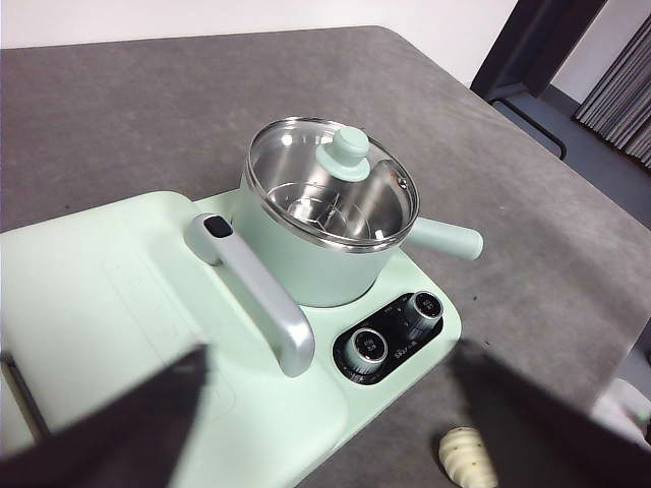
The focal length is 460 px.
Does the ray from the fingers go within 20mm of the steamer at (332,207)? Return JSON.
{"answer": false}
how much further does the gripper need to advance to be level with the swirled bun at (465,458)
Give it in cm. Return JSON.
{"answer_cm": 20.3}
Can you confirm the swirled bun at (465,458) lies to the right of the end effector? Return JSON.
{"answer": true}
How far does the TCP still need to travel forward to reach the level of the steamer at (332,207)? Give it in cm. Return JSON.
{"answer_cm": 30.4}
